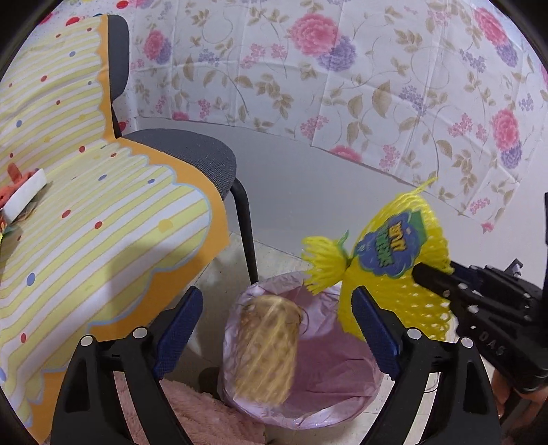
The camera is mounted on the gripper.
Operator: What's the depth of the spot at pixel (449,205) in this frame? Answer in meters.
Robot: Around 0.411 meters
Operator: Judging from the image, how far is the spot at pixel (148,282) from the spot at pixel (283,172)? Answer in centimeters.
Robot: Around 46.4 centimeters
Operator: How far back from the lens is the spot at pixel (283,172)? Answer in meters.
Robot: Around 0.550 meters
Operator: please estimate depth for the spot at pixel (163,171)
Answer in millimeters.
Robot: Around 215 millimeters
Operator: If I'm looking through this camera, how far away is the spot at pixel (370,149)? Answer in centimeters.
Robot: Around 42.1 centimeters
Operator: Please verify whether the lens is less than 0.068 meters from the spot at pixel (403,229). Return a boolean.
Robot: False
